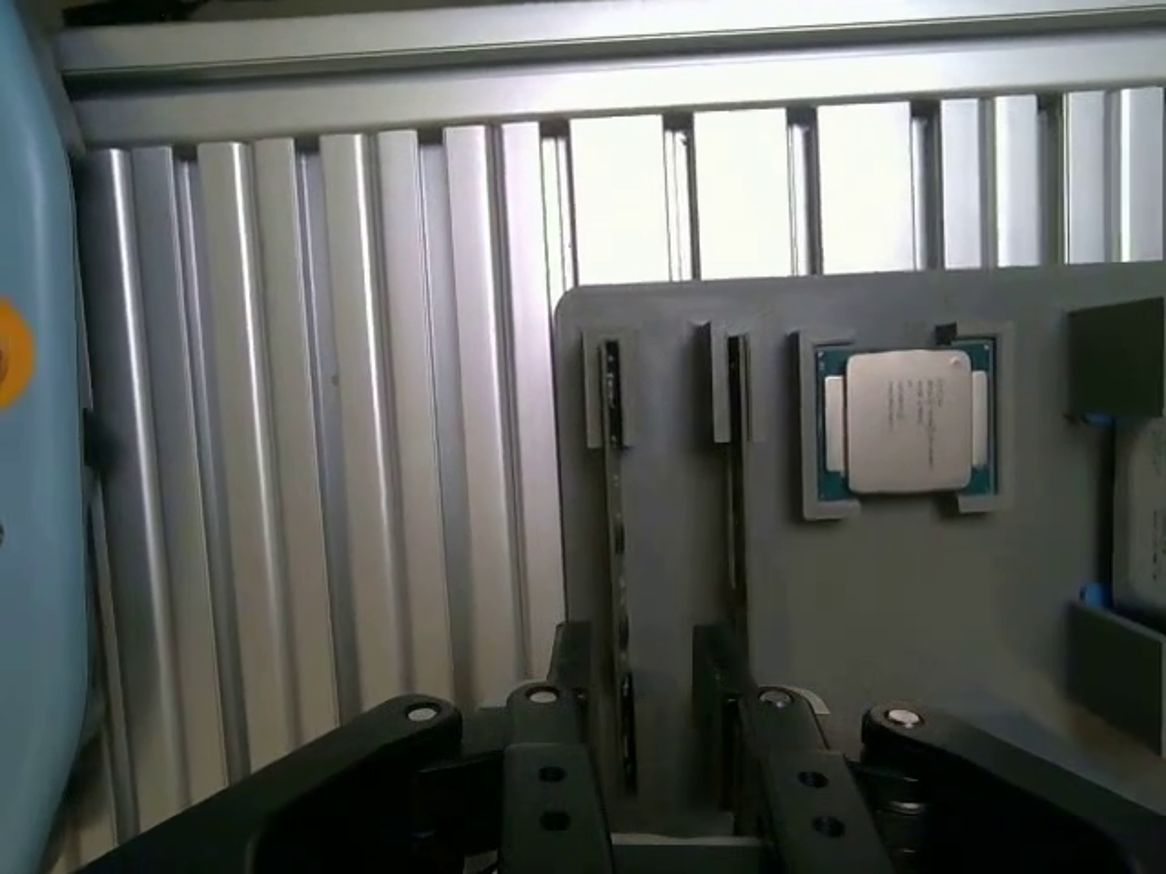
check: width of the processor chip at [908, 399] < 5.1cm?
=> yes
